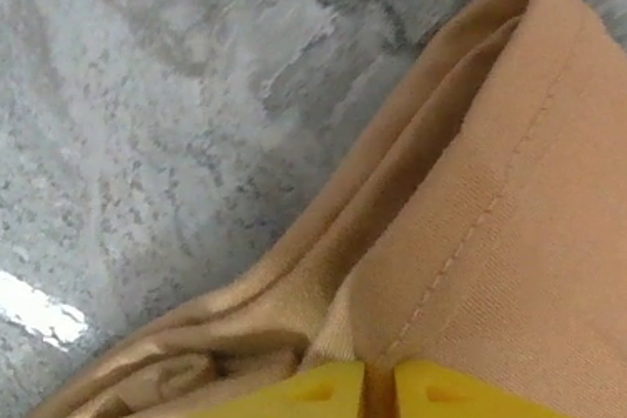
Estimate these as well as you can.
> how far to the shirt located at 577,252 from gripper tips in each direction
Round it.
right by 4 centimetres, then up by 0 centimetres, then forward by 3 centimetres
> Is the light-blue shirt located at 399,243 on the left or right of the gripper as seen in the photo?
This image doesn't seem to have a light-blue shirt in it.
